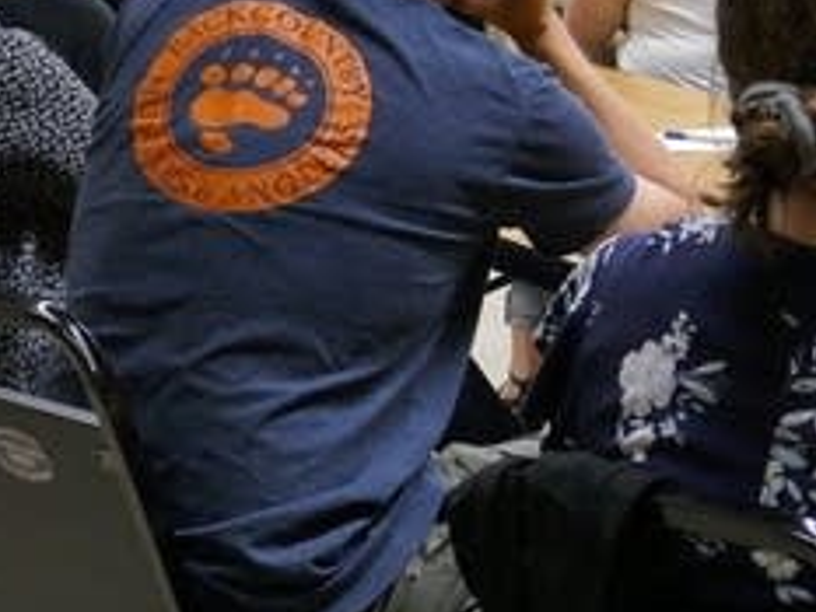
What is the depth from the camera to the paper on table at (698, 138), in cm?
315.8
